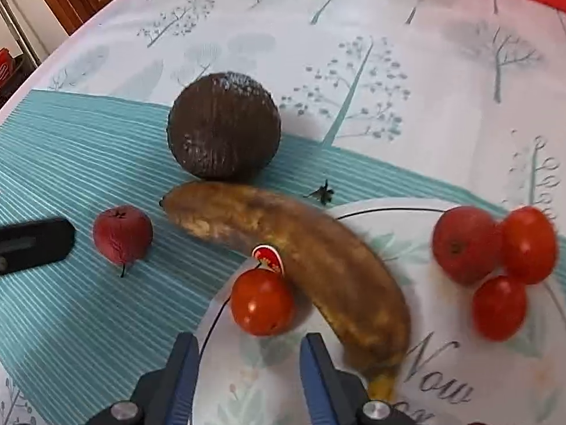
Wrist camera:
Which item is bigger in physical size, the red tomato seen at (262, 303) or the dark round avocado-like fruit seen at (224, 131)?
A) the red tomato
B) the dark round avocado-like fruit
B
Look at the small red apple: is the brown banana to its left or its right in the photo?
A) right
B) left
A
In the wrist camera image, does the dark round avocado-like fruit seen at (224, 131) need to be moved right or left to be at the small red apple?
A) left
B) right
A
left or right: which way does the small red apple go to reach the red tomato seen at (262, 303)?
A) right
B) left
A
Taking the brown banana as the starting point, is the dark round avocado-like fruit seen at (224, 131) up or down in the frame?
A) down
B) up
B
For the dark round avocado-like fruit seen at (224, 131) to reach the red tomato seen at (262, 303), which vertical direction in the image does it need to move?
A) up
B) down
B
